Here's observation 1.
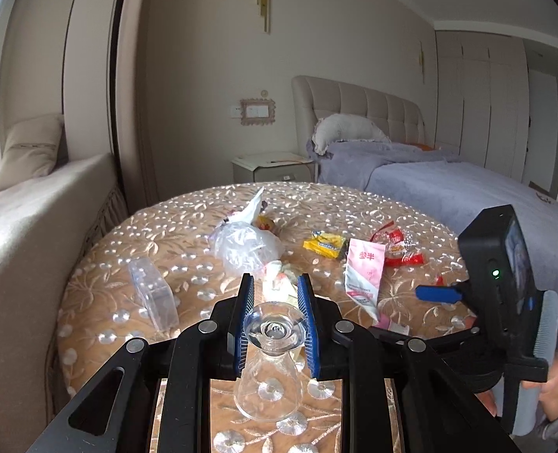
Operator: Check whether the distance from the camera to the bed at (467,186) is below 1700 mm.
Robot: yep
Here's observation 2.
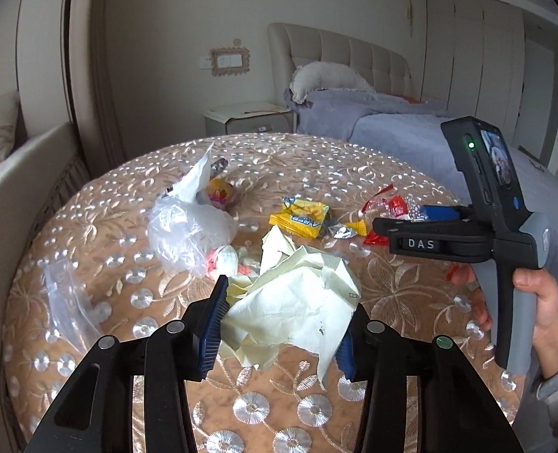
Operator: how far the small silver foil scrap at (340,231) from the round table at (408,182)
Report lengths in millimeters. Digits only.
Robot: 239
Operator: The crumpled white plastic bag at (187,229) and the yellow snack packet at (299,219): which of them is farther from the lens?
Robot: yellow snack packet
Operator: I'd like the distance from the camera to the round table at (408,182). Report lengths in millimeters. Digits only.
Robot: 400
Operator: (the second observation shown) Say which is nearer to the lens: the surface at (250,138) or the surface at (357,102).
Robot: surface at (250,138)
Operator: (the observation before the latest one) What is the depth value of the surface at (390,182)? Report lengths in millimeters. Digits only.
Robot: 1129
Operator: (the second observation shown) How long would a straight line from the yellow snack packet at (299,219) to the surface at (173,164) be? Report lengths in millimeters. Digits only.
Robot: 323
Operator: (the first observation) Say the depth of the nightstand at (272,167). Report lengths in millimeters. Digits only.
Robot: 1423
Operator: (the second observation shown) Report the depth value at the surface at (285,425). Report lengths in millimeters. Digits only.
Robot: 119
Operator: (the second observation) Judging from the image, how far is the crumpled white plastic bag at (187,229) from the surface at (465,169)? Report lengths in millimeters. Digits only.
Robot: 213
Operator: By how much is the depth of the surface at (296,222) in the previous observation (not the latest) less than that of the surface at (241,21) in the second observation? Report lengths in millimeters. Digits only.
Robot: 646
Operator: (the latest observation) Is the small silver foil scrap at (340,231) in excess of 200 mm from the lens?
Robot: yep
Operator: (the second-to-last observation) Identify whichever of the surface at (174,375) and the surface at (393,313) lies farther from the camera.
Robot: surface at (393,313)
